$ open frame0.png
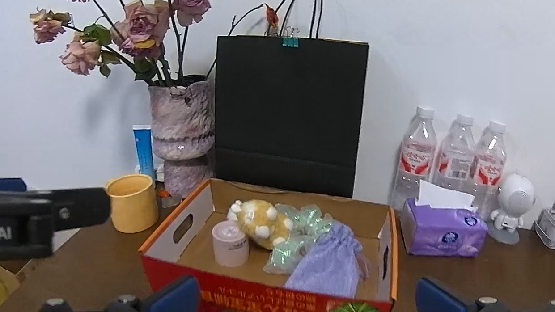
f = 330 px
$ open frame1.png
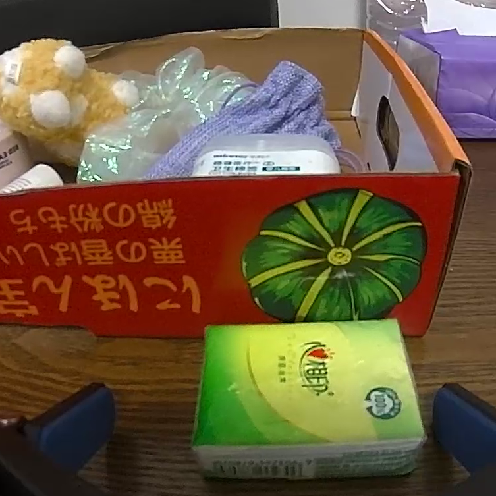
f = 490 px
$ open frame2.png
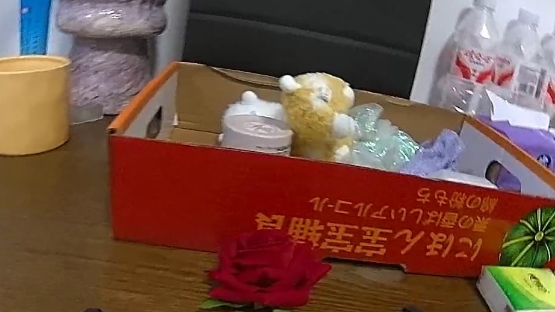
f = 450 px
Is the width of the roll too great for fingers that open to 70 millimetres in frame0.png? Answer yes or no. No.
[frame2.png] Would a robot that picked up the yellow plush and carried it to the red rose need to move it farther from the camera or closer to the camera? Closer.
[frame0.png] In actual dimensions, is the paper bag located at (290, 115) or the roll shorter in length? The roll.
